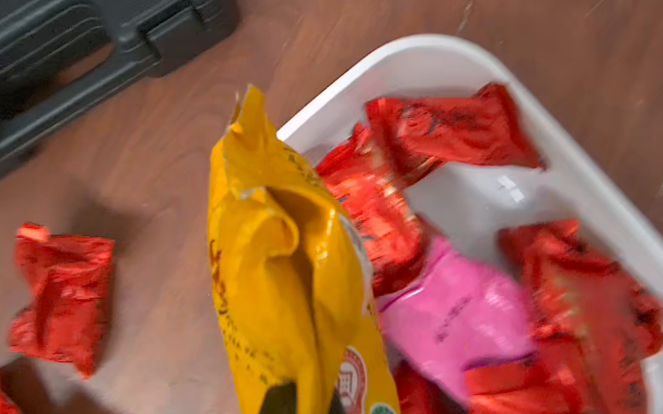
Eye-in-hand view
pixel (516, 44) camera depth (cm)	31.7
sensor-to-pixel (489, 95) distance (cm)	25.6
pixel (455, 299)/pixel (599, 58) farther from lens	pixel (599, 58)
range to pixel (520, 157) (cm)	25.8
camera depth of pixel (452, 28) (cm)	31.8
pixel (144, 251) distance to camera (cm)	31.2
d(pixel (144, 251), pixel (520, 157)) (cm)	23.0
